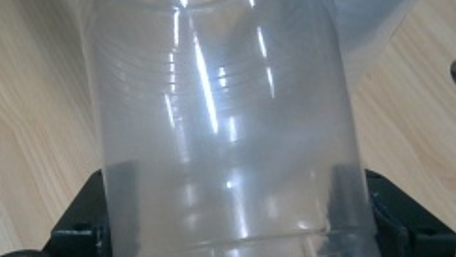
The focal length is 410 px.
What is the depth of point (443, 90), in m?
0.353
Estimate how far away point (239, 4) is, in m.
0.071
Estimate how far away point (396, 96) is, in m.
0.338
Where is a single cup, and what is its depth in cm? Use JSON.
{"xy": [228, 120], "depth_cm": 7.0}
